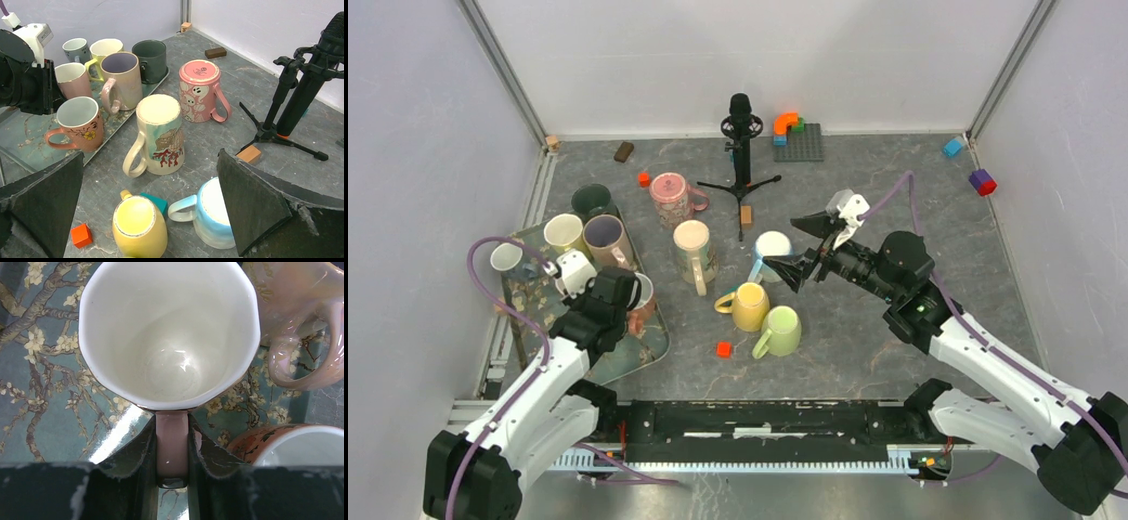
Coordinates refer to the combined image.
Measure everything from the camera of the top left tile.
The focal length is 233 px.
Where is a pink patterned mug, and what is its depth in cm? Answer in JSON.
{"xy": [200, 83], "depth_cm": 46.0}
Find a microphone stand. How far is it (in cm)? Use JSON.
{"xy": [302, 91], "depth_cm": 40.9}
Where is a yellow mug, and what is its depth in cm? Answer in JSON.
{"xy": [140, 226], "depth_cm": 29.7}
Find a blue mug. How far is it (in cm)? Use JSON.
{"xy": [208, 217], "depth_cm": 31.3}
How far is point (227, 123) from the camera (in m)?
0.533
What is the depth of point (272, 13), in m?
0.592
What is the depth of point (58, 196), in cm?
10.8
